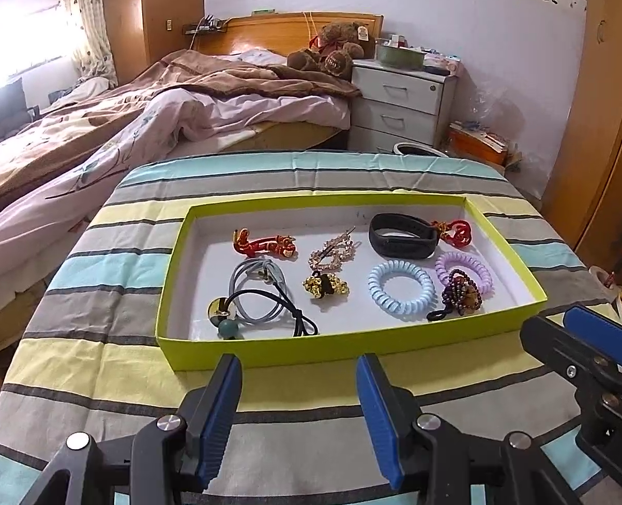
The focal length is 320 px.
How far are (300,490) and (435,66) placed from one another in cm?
141.9

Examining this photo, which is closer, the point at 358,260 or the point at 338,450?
the point at 338,450

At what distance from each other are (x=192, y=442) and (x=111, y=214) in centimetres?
34.4

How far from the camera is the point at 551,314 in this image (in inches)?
8.90

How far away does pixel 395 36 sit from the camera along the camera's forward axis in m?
1.372

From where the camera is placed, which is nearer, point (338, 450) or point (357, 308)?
point (338, 450)

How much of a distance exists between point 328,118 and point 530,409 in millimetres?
1181

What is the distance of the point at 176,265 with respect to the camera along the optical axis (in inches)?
8.77

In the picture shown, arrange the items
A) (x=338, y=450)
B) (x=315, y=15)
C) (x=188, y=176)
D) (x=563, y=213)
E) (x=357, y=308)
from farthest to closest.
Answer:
(x=315, y=15)
(x=563, y=213)
(x=188, y=176)
(x=357, y=308)
(x=338, y=450)

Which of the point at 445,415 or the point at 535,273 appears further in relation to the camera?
the point at 535,273

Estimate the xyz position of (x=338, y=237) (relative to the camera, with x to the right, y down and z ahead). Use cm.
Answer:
(2.4, -1.3, 28.0)

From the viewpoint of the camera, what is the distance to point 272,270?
0.806ft

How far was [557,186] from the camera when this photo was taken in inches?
44.30

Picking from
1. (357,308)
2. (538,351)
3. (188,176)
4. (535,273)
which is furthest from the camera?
(188,176)

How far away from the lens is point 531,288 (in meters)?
0.215

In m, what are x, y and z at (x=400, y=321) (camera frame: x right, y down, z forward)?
(0.064, 0.049, 0.218)

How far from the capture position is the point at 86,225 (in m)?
0.564

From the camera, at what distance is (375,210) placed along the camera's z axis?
0.999 feet

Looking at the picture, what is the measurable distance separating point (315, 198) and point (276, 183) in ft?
0.332

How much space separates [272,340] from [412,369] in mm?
94

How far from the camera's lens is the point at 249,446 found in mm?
148

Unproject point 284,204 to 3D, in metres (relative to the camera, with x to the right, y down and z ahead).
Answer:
(-0.024, -0.044, 0.290)

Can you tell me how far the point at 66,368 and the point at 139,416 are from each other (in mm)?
73
